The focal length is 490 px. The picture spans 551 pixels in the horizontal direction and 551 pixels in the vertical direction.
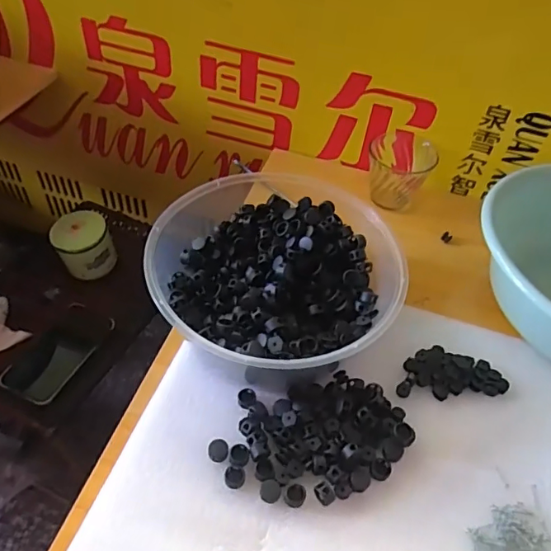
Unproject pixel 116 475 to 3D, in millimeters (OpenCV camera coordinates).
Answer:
(-137, 172, 425)

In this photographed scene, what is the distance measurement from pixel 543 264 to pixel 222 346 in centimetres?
41.9

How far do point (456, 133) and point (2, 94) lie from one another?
690mm

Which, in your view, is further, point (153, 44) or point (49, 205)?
point (49, 205)

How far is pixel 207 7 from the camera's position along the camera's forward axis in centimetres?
65.8

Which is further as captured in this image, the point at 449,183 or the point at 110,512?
the point at 449,183

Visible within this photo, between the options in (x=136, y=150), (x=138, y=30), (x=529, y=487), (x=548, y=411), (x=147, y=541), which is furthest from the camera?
(x=136, y=150)

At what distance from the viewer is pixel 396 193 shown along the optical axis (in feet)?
2.261

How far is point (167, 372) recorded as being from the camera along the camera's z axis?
0.491 metres

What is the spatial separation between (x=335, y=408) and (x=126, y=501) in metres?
0.198

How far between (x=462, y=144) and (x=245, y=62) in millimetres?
334

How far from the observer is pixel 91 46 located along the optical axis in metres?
0.758

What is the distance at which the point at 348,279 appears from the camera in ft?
1.730

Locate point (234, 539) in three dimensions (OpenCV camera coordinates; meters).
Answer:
(-0.033, 0.214, 0.400)

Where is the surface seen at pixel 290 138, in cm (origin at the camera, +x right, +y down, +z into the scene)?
(2.4, -21.1, 76.3)

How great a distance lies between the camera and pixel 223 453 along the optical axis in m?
0.438

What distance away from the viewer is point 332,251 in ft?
1.764

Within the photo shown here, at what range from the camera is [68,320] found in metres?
0.773

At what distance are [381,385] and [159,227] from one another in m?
0.276

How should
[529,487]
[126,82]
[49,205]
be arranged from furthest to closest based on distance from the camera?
[49,205] > [126,82] > [529,487]

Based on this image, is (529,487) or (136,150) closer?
(529,487)

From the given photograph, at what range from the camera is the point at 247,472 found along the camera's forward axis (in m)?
0.428

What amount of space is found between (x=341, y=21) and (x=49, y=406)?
0.668m
